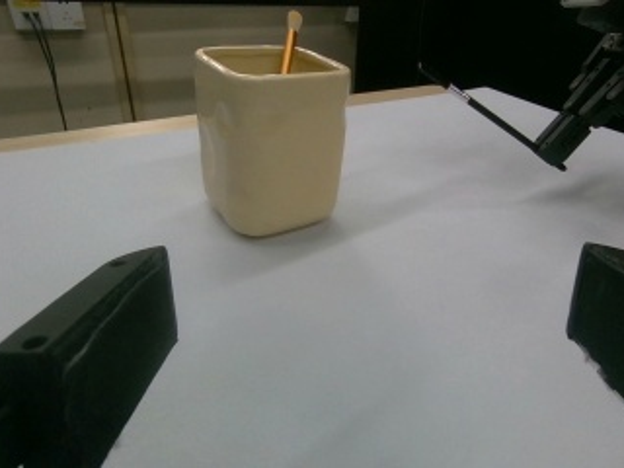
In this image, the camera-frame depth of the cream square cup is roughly 9 inches.
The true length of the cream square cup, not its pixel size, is 5 inches.
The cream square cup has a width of 4 inches.
